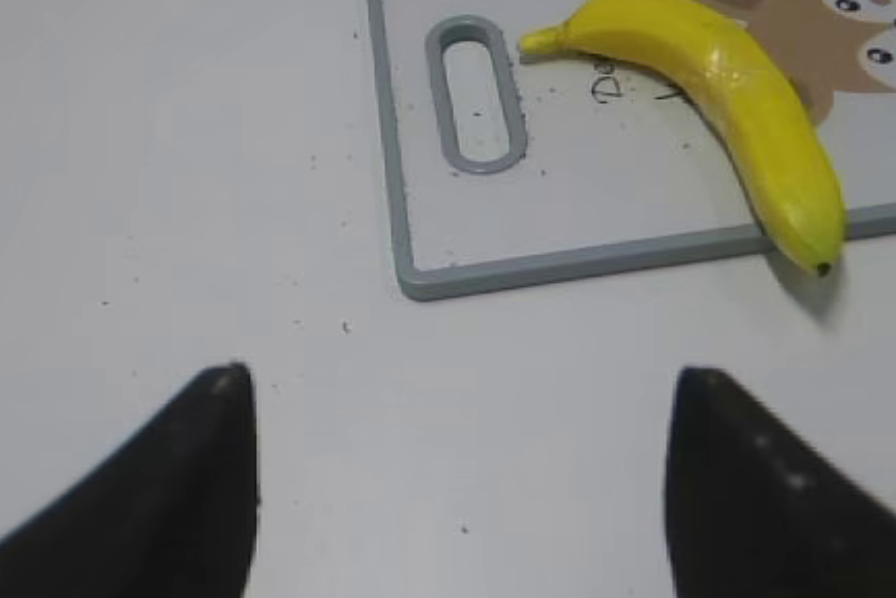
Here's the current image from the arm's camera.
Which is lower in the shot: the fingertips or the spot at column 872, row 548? The spot at column 872, row 548.
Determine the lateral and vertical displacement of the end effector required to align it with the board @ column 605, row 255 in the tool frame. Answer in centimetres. 6.3 cm right and 10.8 cm down.
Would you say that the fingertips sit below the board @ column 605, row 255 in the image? Yes.
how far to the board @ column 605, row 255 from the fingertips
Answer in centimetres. About 30.9 cm.
